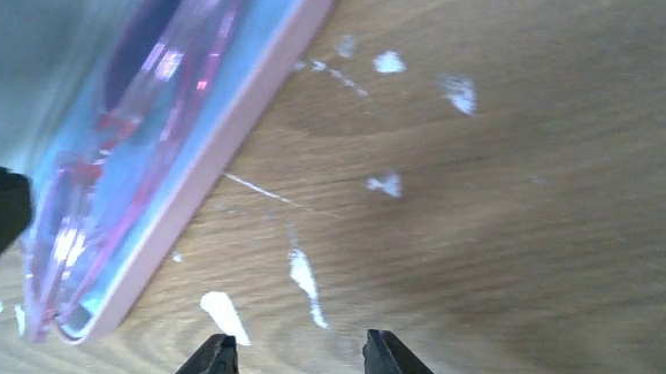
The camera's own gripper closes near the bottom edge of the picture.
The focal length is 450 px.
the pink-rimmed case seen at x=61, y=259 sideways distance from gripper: 0.093m left
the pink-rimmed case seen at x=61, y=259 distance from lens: 0.174m
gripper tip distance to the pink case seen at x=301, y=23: 0.084m
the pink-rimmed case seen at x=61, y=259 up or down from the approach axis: down
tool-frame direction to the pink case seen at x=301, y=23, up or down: up
